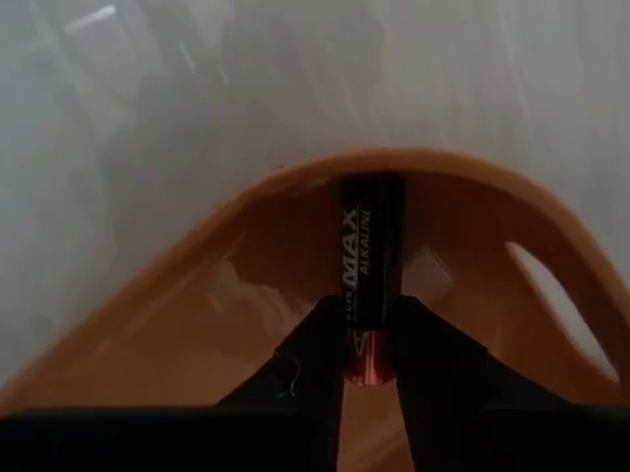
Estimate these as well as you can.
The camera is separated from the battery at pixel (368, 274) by 3.7 inches.
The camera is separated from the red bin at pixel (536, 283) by 4.4 inches.
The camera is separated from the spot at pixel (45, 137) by 4.1 inches.
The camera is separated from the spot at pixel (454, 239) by 4.2 inches.
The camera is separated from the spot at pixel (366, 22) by 3.7 inches.
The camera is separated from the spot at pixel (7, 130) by 4.1 inches.
